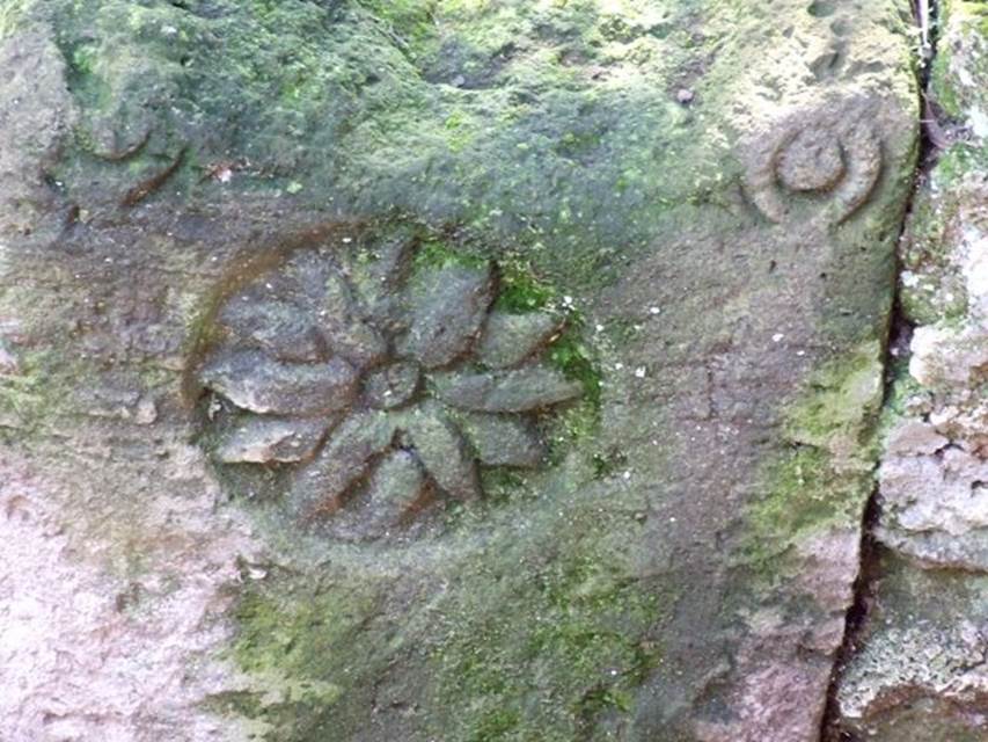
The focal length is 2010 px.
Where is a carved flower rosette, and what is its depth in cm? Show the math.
Location: (378, 382)
Endpoints: (200, 385), (579, 385)
Span in the image = 579 − 200 = 379 px
Physical span ≈ 25.0 cm
Depth = focal length × physical span / span in the image = 2010 × 25.0 / 379 = 132.6 cm
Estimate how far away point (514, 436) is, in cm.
134.3
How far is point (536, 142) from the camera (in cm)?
129.4
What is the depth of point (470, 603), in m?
1.377
